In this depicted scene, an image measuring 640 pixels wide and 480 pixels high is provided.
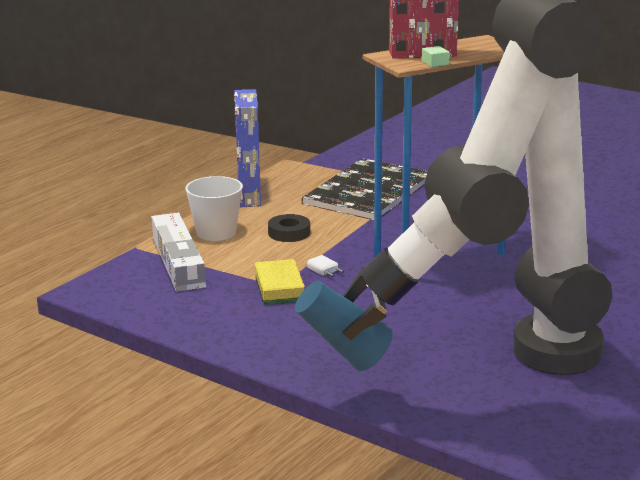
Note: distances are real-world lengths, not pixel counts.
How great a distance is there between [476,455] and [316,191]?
2.568 ft

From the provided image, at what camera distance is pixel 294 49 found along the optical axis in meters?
4.72

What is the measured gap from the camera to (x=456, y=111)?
8.152 feet

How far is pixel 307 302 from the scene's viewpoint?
56.38 inches

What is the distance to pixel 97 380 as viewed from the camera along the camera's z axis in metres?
3.30

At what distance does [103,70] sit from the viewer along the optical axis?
5.28 meters

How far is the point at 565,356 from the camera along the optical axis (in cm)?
152.9

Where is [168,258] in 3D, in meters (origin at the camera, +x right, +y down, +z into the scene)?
(-0.224, 0.027, 1.796)

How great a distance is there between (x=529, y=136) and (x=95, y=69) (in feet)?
13.60

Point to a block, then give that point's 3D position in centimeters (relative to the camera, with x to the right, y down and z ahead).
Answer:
(435,56), at (15.8, -25.2, 166.7)

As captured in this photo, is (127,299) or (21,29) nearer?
(127,299)

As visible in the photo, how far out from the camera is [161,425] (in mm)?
3096

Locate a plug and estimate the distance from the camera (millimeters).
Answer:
[323, 266], 1804 millimeters

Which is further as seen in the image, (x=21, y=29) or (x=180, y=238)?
(x=21, y=29)

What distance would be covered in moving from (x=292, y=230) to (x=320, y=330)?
48.9 centimetres

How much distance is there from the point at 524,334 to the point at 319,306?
306 mm

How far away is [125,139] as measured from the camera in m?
5.03

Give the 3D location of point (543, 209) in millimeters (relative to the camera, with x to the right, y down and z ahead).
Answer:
(271, -37, 1471)

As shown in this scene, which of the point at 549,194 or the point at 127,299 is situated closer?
the point at 549,194
